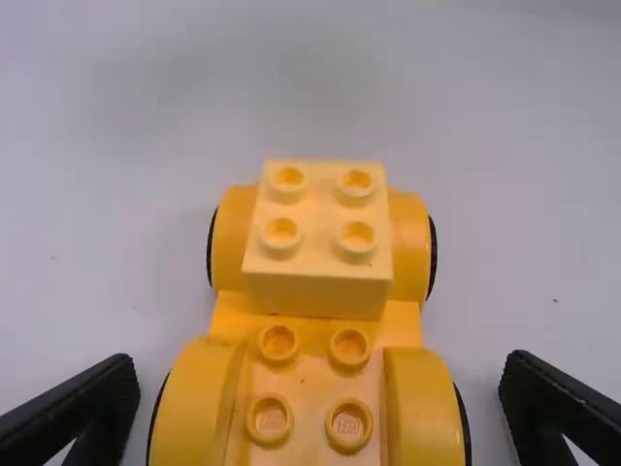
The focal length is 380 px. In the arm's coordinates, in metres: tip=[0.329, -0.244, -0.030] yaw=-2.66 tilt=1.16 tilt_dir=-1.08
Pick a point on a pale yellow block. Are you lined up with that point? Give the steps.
Pale yellow block: at (316, 292)
Where the gripper would land, going straight down: (320, 374)
Gap right in the image ≈ 0.000 m
Gap up in the image ≈ 0.010 m
Image right, in the arm's axes = (cos(yaw), sin(yaw)) = (cos(-2.66), sin(-2.66)) = (-0.886, -0.463)
Image up, in the arm's axes = (-sin(yaw), cos(yaw)) = (0.463, -0.886)
Move = gap right · image right + gap up · image up = 0.000 · (-0.886, -0.463) + 0.010 · (0.463, -0.886) = (0.005, -0.009) m
Target = tip + move = (0.329, -0.244) + (0.005, -0.009) = (0.334, -0.253) m
Length of the move = √(0.005² + (-0.009)²) = 0.010 m
Lined up (within 0.02 m)? 0.010 < 0.02, so yes
